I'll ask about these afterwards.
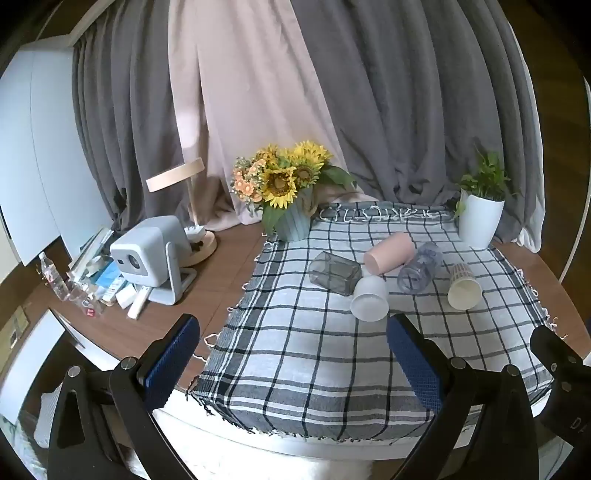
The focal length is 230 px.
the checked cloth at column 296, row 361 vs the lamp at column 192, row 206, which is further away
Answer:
The lamp.
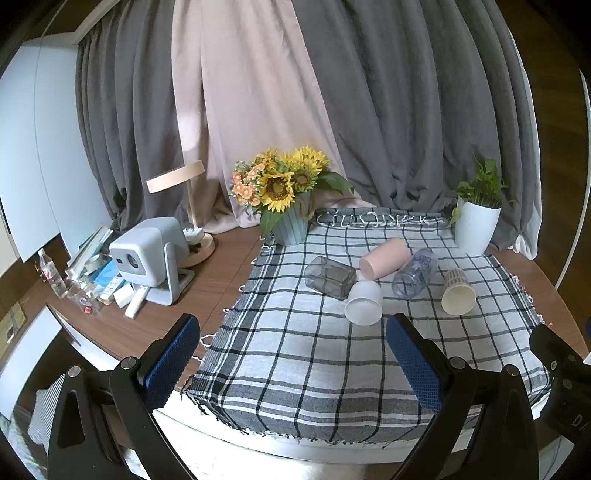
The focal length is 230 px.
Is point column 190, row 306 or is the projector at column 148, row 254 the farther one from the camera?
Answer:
Point column 190, row 306.
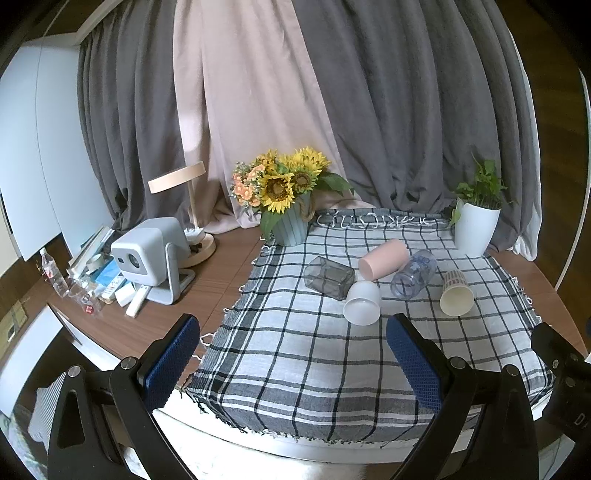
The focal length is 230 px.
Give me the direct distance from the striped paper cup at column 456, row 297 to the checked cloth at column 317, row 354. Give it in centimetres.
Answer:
29.1 cm.
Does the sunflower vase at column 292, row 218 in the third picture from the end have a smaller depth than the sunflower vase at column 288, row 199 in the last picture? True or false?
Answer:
False.
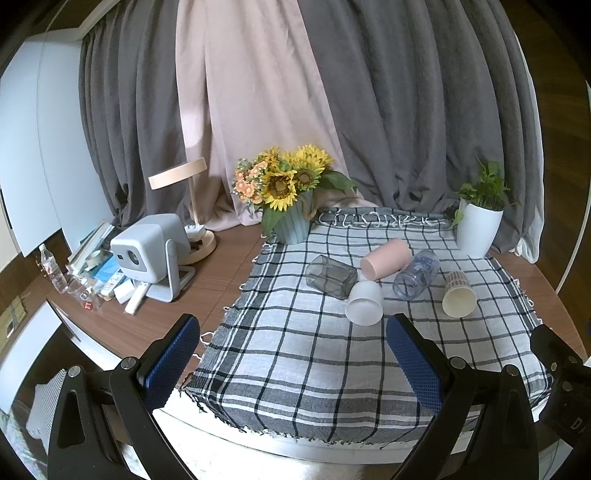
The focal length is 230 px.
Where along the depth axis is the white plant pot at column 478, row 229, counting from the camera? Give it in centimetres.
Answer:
45.4 cm.
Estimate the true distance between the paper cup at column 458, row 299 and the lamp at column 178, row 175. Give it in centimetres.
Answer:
70.0 cm.
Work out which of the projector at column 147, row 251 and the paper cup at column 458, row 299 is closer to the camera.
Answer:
The paper cup.
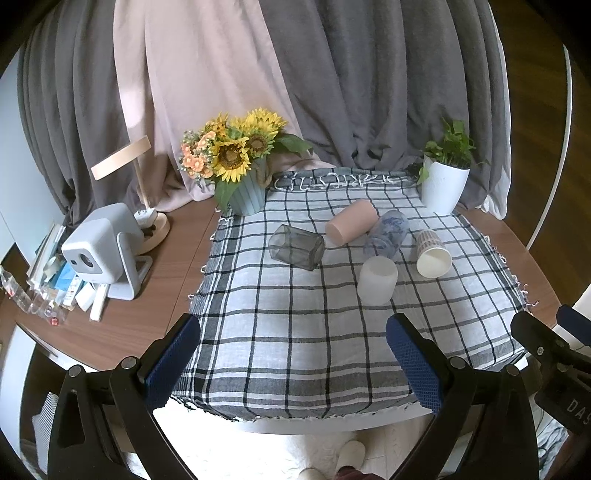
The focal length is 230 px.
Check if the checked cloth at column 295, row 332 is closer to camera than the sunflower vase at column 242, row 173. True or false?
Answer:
True.
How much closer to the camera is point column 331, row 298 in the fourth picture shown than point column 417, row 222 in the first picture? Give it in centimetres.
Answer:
18.7 cm.
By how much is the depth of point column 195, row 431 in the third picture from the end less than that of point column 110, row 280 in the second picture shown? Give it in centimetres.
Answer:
26.9 cm.
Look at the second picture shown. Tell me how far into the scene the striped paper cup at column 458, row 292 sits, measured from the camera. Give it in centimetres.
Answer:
34.8 cm.
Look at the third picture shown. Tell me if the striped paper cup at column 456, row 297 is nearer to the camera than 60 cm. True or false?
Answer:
True.
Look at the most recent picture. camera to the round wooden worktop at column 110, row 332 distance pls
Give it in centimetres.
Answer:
35.5 cm.
